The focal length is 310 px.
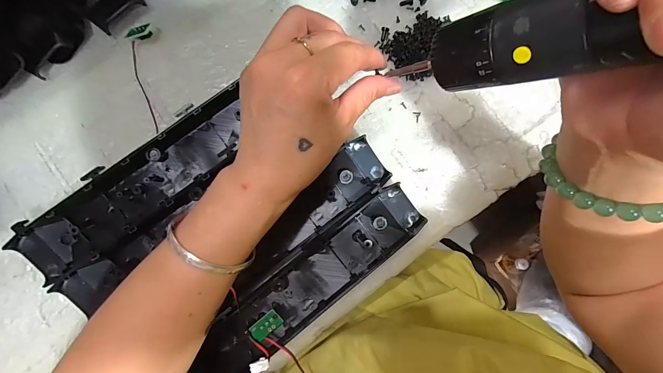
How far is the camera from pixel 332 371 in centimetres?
24.6

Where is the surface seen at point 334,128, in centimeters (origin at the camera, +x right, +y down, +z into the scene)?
(0.2, -3.4, 18.1)

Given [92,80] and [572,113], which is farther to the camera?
[92,80]

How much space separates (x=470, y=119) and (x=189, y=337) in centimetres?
29.1

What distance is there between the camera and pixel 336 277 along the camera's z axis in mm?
280

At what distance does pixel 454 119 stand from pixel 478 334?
196mm

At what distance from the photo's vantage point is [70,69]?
27.8 centimetres

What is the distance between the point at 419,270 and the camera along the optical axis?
0.37 m

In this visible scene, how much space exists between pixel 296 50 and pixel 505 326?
0.27 meters

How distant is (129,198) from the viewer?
0.915 ft

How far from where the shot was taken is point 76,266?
269 millimetres

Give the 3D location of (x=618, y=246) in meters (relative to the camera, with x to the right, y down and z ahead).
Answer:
(0.175, 0.037, 0.187)

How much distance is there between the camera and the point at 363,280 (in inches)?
11.13

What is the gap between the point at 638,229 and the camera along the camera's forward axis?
6.83 inches

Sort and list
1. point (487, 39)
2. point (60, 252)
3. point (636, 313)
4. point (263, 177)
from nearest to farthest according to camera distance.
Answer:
point (487, 39)
point (263, 177)
point (636, 313)
point (60, 252)

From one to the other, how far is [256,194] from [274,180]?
0.01 m

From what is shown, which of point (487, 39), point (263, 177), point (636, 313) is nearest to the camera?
point (487, 39)

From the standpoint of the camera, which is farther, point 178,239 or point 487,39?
point 178,239

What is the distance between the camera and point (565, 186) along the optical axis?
0.17 m

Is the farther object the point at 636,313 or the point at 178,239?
the point at 636,313

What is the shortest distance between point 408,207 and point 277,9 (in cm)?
22.8

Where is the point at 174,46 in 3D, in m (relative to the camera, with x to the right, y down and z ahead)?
(-0.147, -0.131, 0.288)

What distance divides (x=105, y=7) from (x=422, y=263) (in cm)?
42.2
